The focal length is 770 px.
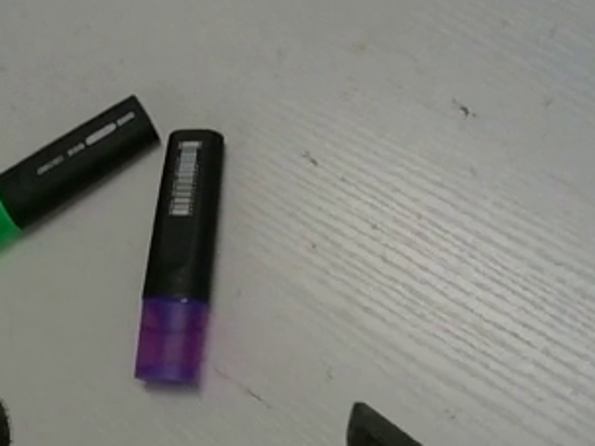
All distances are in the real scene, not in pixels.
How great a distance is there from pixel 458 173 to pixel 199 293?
110 mm

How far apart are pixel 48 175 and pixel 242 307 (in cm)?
10.2

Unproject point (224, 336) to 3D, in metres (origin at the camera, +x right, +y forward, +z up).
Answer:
(-0.029, 0.305, -0.046)

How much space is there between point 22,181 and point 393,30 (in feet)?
0.548

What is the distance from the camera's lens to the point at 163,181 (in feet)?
1.045

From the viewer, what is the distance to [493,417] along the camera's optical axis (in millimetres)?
278

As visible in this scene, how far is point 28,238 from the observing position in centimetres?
33.5

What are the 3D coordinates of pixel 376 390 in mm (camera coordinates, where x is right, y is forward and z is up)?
(29, 288, -63)

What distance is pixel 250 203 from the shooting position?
321 millimetres

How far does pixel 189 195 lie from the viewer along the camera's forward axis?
313 millimetres

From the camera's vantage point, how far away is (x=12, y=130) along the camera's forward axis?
0.354 metres

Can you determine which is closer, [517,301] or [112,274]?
[517,301]

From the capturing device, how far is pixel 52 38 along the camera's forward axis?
0.365 meters

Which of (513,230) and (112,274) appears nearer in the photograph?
(513,230)

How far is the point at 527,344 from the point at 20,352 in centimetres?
20.5

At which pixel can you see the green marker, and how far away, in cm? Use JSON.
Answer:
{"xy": [50, 175], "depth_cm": 32.6}

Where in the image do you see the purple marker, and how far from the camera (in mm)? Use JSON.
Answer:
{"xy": [177, 254], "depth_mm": 303}

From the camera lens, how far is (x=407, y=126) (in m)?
0.319

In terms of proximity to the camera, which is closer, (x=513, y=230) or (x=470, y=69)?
(x=513, y=230)
